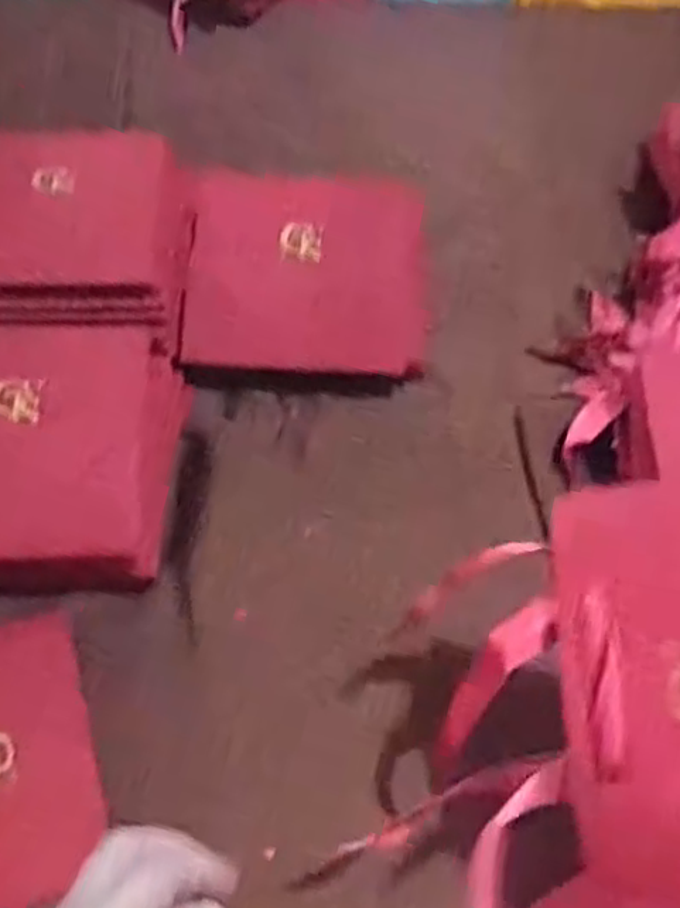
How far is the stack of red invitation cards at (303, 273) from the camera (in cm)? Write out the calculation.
Opposite edges: (186, 272), (427, 272)
True size: about 15.7 cm
Size in the image = 427 - 186 = 241 px
Focal length: about 910 px
Distance = focal length * true size / size in the image = 910 * 15.7 / 241 = 59.3 cm
